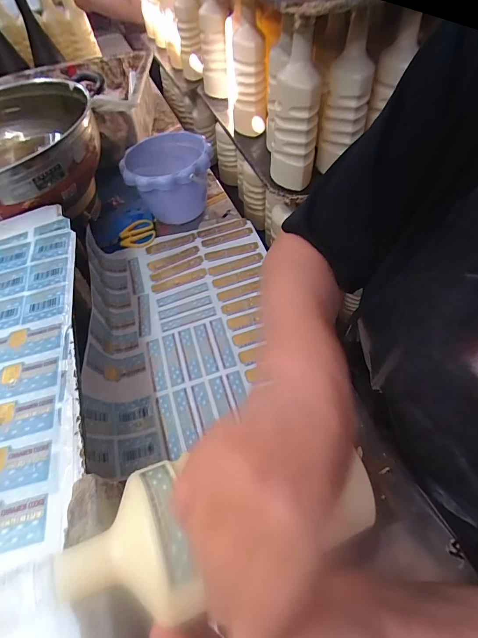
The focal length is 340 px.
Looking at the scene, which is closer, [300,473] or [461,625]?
[300,473]

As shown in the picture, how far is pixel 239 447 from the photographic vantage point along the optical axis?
0.549 feet

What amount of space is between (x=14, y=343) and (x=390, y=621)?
1.288ft

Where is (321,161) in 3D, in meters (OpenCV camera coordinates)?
(0.152, -0.288, 0.632)

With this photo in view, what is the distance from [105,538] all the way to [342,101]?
2.057 feet

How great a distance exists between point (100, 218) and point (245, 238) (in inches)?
11.10

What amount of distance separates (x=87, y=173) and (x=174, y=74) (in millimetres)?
824

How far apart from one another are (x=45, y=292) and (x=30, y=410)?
0.473ft

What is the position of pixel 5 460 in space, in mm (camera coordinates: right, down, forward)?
(-199, 120, 294)

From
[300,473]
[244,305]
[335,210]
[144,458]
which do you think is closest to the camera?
[300,473]

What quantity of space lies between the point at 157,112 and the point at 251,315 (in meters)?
0.735

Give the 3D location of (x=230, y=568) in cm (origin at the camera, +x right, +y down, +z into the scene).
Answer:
(-0.4, 11.4, 15.7)

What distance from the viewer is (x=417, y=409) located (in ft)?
0.894

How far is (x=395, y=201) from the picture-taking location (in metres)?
0.261

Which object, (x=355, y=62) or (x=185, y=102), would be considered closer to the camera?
(x=355, y=62)

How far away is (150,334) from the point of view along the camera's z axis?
0.507 m

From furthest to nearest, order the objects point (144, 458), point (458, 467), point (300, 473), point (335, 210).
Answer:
point (144, 458)
point (335, 210)
point (458, 467)
point (300, 473)

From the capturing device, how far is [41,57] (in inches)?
41.08

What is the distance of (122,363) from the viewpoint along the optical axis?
48.0 cm

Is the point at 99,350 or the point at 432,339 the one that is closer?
the point at 432,339

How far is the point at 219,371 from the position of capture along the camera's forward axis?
17.92 inches

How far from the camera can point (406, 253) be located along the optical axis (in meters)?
0.266

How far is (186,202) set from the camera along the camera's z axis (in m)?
0.614
